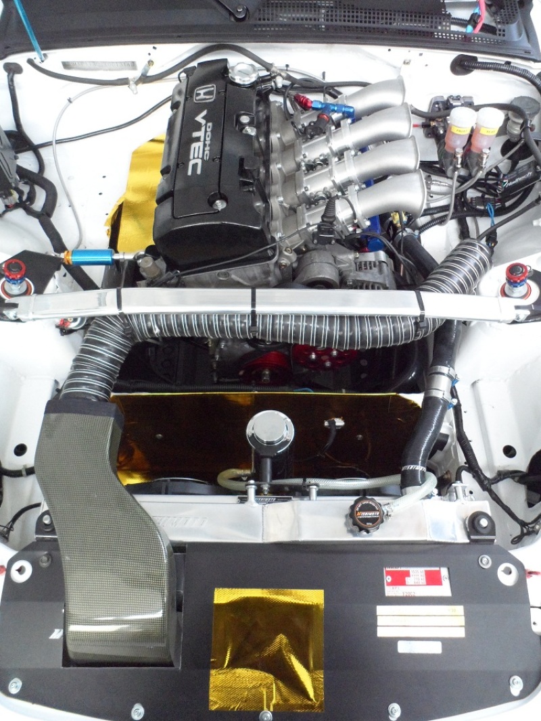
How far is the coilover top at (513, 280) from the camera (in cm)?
100.0
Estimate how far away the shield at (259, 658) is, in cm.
77.2
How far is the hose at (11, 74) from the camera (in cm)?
111.0
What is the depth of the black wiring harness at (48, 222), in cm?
110.0
